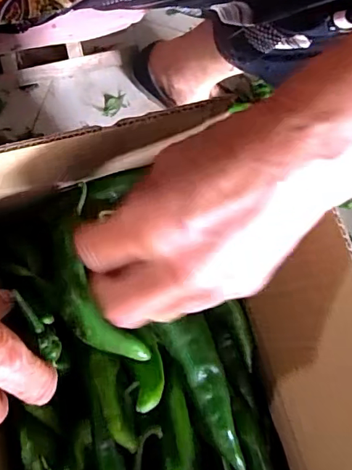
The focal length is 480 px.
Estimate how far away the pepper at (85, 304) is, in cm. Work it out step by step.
Edges: (62, 218), (143, 362)
True size ≈ 9.8 cm
Size in the image = √((143 − 62)² + (362 − 218)²) = 165 px
Depth = focal length × true size ÷ size in the image = 480 × 9.8 ÷ 165 = 28.5 cm
